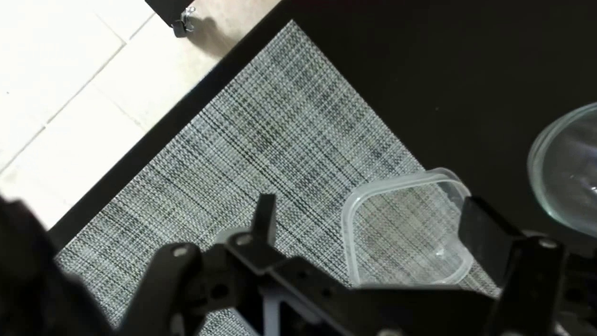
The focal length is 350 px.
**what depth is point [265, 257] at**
Approximately 0.103 m

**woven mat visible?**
Yes

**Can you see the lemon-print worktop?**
No

